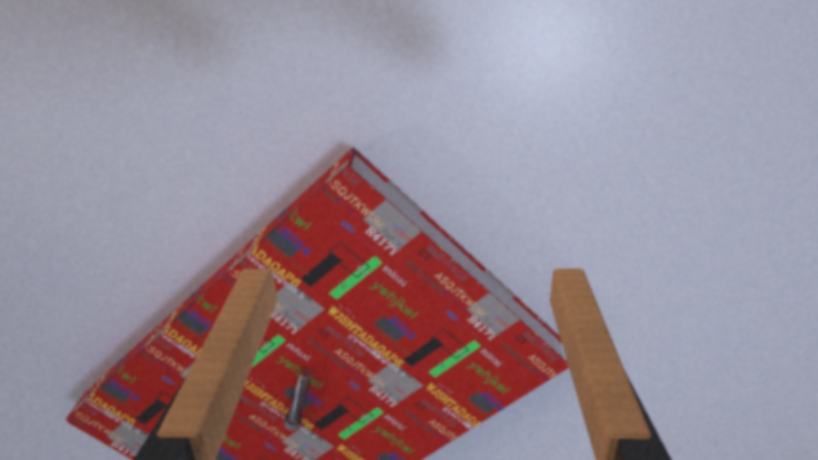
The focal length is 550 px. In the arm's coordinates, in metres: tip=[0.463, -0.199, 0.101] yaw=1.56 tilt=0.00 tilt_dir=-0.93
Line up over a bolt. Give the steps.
Bolt: pixel (298, 402)
Where the gripper would land: (423, 105)
Gap right in the picture ≈ -0.061 m
Gap up in the picture ≈ -0.143 m
Picture right, in the arm's axes = (cos(yaw), sin(yaw)) = (cos(1.56), sin(1.56)) = (0.011, 1.000)
Picture up, in the arm's axes = (-sin(yaw), cos(yaw)) = (-1.000, 0.011)
Move = gap right * picture right + gap up * picture up = -0.061 * (0.011, 1.000) + (-0.143) * (-1.000, 0.011) = (0.142, -0.063) m
Goal = tip + move = (0.463, -0.199) + (0.142, -0.063) = (0.605, -0.262) m
Distance to move = sqrt(0.142^2 + (-0.063)^2) = 0.155 m
Lined up already (within 0.02 m)? 0.155 >= 0.02, so no
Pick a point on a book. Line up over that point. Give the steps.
Book: pixel (366, 345)
Where the gripper would land: (423, 105)
Gap right in the picture ≈ -0.028 m
Gap up in the picture ≈ -0.113 m
Picture right, in the arm's axes = (cos(yaw), sin(yaw)) = (cos(1.56), sin(1.56)) = (0.011, 1.000)
Picture up, in the arm's axes = (-sin(yaw), cos(yaw)) = (-1.000, 0.011)
Move = gap right * picture right + gap up * picture up = -0.028 * (0.011, 1.000) + (-0.113) * (-1.000, 0.011) = (0.113, -0.029) m
Goal = tip + move = (0.463, -0.199) + (0.113, -0.029) = (0.576, -0.228) m
Distance to move = sqrt(0.113^2 + (-0.029)^2) = 0.117 m
Lined up already (within 0.02 m)? 0.117 >= 0.02, so no
